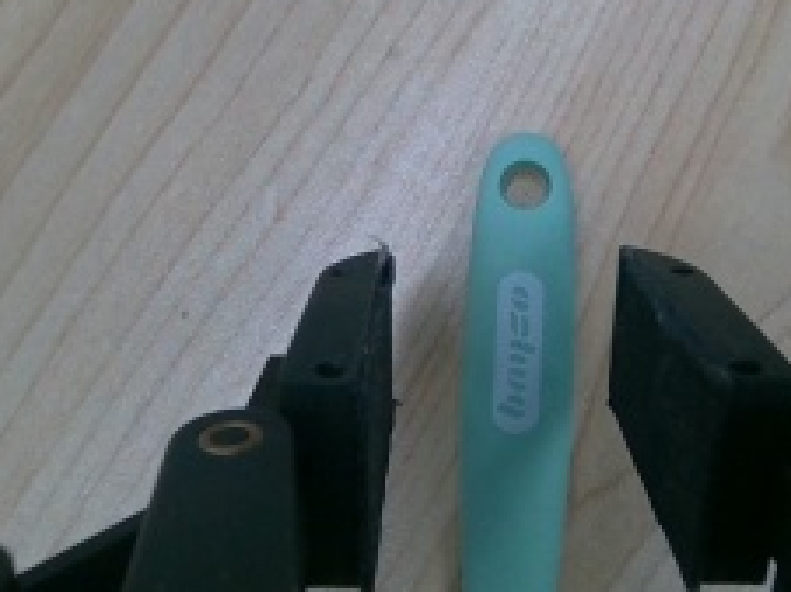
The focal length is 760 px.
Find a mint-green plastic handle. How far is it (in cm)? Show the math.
Location: (523, 274)
Edges: (462, 410), (571, 413)
Apparent size = sqrt((571 - 462)**2 + (413 - 410)**2) = 109 px
Actual size ~ 1.7 cm
Distance = focal length * actual size / apparent size = 760 * 1.7 / 109 = 11.9 cm
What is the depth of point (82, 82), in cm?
13.4
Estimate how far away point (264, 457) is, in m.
0.068
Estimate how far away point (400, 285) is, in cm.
12.7
